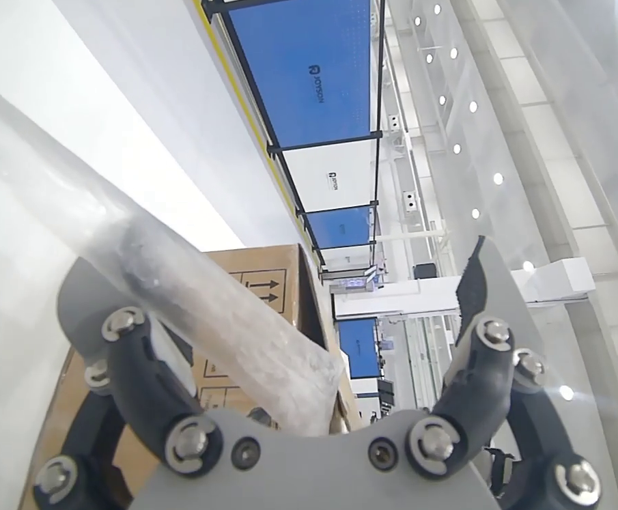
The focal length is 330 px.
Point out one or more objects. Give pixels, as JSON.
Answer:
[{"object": "clear plastic strip", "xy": [254, 315]}]

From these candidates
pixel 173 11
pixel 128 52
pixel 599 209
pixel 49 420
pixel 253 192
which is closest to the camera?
pixel 49 420

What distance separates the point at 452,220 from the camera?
363.46 inches

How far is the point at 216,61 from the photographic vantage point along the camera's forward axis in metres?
2.07

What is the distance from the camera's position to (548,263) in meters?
7.83

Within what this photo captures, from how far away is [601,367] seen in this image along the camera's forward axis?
6615 mm

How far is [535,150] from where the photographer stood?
7.83m

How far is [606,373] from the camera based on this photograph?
21.342 ft

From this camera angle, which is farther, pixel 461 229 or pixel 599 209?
pixel 461 229

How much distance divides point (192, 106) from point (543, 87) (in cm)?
993.3

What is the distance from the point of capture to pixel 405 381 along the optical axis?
10.19 m

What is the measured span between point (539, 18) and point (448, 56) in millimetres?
2632

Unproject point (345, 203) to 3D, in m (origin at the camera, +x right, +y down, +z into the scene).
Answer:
(0.514, -0.708, 4.448)

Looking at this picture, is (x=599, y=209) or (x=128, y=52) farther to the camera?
(x=599, y=209)

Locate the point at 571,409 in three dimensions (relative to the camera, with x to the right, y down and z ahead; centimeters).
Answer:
(577.7, 343.1, 704.2)

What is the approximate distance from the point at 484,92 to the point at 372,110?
27.712 feet

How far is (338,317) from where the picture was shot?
8.25 metres

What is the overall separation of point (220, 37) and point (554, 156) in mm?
8660
